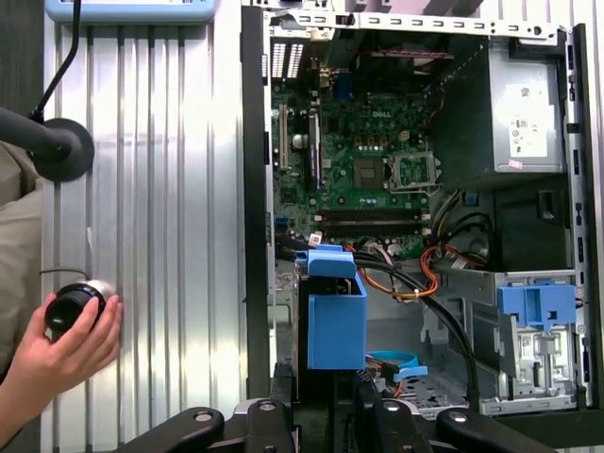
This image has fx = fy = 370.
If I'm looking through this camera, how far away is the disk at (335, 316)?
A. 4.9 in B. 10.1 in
A
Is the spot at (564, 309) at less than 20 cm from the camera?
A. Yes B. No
B
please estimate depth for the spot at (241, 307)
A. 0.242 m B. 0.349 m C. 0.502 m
C
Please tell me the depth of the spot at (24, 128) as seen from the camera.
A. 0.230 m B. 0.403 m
B
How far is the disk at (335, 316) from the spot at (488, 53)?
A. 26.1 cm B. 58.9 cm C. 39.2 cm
C
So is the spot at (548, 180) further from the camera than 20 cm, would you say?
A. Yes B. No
A
